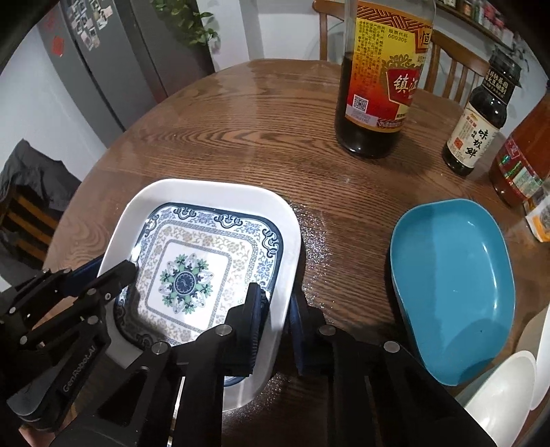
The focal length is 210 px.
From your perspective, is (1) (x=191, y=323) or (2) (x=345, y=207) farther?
(2) (x=345, y=207)

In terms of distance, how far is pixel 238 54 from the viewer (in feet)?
2.624

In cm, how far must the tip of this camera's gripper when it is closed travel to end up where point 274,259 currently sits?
2.2

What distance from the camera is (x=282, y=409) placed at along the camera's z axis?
3.91 inches

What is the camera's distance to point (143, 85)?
628 millimetres

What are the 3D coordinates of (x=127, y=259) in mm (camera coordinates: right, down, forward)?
(-122, 20, 147)

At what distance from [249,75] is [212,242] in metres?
0.295

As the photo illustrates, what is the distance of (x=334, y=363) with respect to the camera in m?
0.061

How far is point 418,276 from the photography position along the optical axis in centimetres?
12.3

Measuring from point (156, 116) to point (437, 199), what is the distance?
1.236ft

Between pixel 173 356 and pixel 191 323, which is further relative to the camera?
pixel 191 323

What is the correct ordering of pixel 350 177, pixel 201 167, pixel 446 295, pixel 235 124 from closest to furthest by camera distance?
1. pixel 446 295
2. pixel 350 177
3. pixel 201 167
4. pixel 235 124

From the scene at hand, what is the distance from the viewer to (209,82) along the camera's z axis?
28.1 centimetres

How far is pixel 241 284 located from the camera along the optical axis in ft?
0.436

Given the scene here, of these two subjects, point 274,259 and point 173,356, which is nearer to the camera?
point 173,356

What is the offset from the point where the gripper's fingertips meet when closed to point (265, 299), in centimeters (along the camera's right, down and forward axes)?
(-0.6, 0.3, -0.3)

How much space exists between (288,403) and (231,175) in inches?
7.10

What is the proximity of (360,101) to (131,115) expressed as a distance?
1.201m

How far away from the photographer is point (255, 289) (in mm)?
112

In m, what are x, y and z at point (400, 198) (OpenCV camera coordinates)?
(0.108, -0.031, 0.154)

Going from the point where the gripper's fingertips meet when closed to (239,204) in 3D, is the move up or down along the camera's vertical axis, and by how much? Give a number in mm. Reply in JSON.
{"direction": "up", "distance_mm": 59}

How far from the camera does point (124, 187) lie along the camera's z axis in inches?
7.51

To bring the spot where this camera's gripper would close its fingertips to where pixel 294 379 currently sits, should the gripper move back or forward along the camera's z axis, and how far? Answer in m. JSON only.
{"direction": "back", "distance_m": 0.022}

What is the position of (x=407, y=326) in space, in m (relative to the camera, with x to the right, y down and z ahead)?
(0.077, 0.052, 0.095)

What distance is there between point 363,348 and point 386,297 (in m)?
0.068

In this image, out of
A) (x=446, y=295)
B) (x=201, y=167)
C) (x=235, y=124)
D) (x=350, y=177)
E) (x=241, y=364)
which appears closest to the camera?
(x=241, y=364)

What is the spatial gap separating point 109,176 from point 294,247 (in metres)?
0.250
